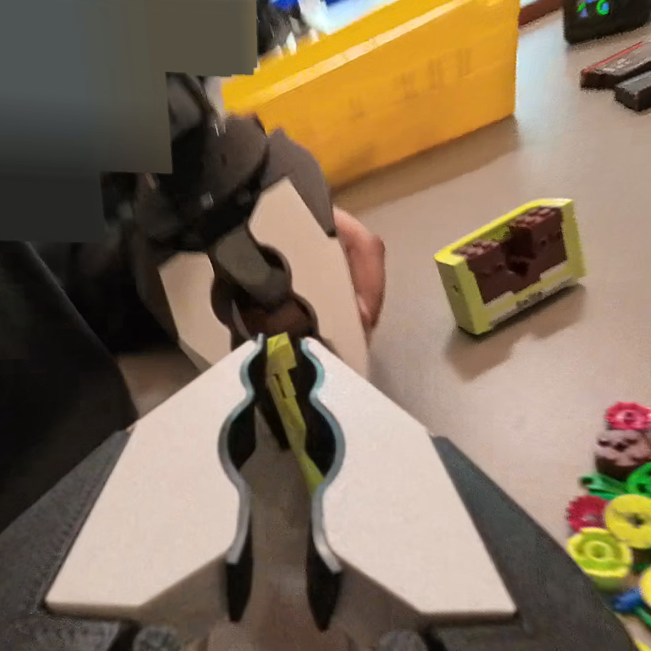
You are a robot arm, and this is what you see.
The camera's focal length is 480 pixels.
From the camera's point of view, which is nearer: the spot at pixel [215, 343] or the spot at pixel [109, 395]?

spot at pixel [215, 343]

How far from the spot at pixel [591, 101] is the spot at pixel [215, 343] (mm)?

413

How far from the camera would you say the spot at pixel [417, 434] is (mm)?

94

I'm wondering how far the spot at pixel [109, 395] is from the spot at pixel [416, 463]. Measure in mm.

249

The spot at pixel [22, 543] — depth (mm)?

64

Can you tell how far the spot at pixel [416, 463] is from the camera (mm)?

86

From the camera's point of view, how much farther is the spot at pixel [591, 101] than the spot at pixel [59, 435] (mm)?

210

